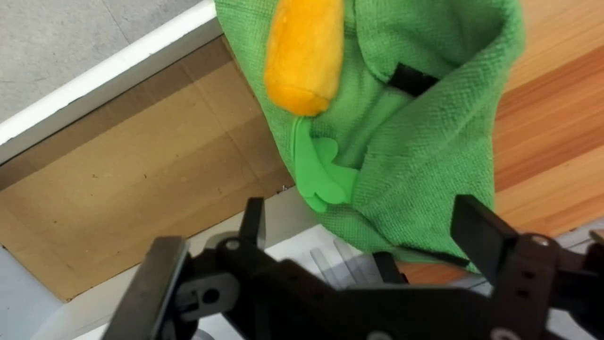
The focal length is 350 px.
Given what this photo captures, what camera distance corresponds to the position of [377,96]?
20.3 centimetres

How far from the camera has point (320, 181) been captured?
21.6 cm

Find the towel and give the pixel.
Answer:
(439, 142)

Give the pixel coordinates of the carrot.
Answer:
(304, 56)

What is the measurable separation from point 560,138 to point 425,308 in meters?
0.197

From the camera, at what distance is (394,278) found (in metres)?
0.228

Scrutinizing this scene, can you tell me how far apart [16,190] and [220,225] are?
0.628 ft

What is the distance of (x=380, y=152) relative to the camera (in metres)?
0.205

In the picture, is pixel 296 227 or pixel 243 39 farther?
pixel 296 227

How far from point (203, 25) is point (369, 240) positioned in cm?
17.2

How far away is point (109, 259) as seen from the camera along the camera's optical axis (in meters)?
0.376

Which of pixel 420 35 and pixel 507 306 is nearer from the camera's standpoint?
pixel 507 306

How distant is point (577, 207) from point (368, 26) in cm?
18.8

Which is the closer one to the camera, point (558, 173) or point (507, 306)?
point (507, 306)

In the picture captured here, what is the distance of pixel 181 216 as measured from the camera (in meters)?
0.360

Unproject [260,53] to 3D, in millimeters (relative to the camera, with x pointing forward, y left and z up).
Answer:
(207, 25, 71)

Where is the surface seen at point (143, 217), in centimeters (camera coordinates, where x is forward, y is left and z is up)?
(35.6, 16.3, -4.8)

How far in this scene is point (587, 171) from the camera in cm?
22.6

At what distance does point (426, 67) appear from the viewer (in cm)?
19.4
